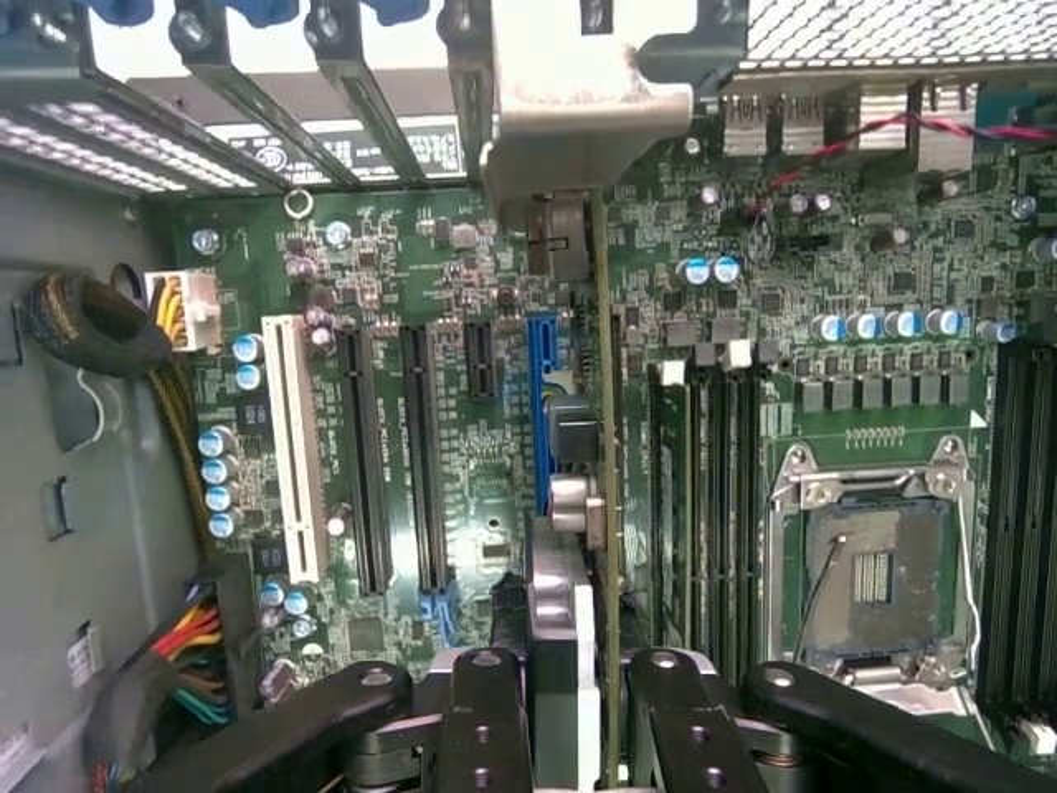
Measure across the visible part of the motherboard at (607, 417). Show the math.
Real size ~ 29.2 cm
Opposite edges: (194, 381), (1045, 457)
Apparent size = sqrt((1045 - 194)**2 + (457 - 381)**2) = 854 px
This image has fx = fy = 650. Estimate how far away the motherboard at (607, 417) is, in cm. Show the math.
Distance from the camera = focal length * real size / apparent size = 650 * 29.2 / 854 = 22.2 cm
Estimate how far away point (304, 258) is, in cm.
20.5
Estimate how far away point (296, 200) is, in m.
0.203
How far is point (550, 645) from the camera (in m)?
0.111
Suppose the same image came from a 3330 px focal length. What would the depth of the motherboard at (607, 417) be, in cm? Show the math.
Distance from the camera = focal length * real size / apparent size = 3330 * 29.2 / 854 = 113.9 cm
